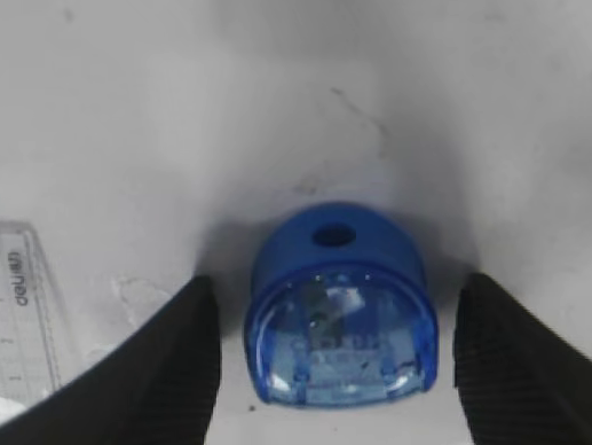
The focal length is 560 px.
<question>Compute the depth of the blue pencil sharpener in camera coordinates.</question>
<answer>0.100 metres</answer>
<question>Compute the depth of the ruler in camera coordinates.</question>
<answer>0.118 metres</answer>
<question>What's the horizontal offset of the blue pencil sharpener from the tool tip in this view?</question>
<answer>right: 0.001 metres</answer>
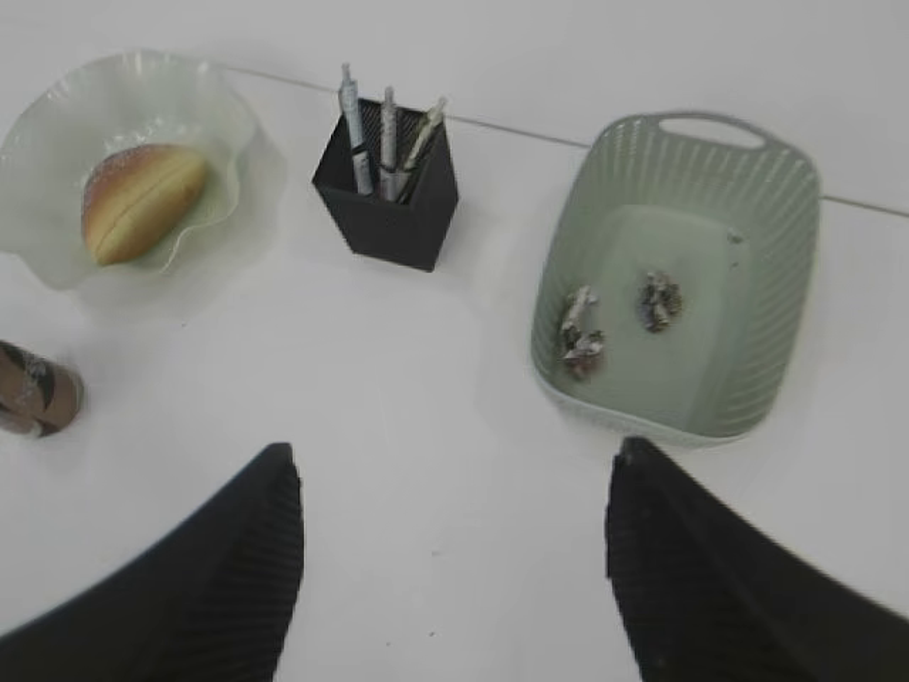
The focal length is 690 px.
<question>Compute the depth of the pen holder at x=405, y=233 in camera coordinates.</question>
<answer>0.498 metres</answer>
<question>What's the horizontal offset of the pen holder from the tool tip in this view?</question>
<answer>left: 0.026 metres</answer>
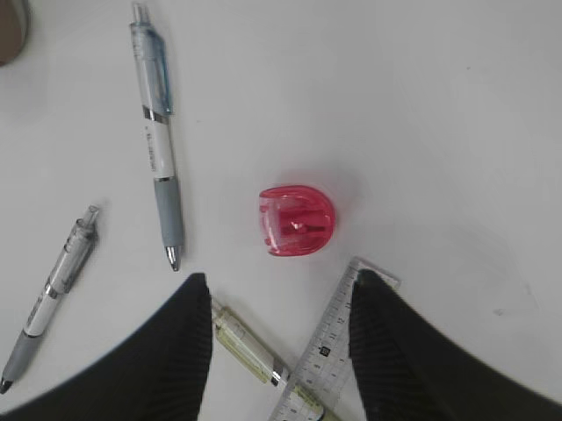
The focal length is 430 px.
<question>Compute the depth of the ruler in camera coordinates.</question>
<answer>0.256 metres</answer>
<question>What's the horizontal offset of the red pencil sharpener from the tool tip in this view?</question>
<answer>right: 0.012 metres</answer>
